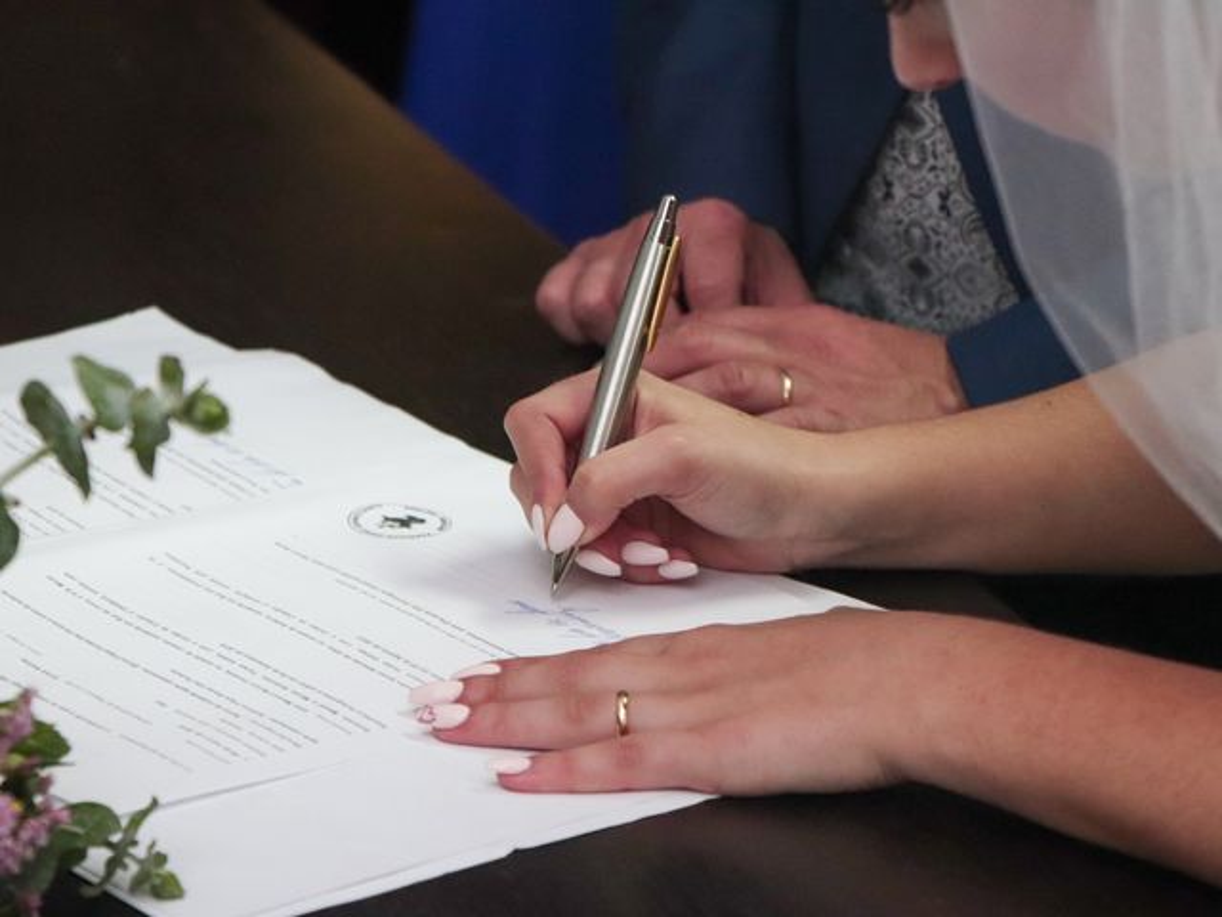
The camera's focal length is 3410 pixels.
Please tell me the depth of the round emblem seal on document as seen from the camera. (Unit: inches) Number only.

45.0

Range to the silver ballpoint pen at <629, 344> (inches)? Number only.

44.0

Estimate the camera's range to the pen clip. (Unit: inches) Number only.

44.5

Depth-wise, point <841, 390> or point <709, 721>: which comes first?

point <709, 721>

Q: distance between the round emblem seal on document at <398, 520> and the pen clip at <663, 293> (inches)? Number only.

4.6

